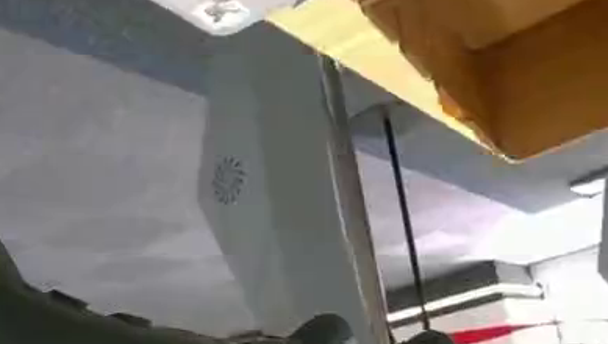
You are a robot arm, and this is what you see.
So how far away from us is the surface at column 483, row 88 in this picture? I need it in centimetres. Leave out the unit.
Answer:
32.8
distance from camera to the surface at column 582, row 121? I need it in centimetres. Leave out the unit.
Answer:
29.3
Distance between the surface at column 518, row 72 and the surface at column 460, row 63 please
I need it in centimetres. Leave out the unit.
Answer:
2.9
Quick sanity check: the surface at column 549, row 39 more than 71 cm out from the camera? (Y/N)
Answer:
N.
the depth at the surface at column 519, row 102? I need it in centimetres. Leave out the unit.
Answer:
31.5
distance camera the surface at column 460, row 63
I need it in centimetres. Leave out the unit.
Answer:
31.8
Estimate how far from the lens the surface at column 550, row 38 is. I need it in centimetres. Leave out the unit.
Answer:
31.1
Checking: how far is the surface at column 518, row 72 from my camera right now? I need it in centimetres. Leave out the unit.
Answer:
31.9
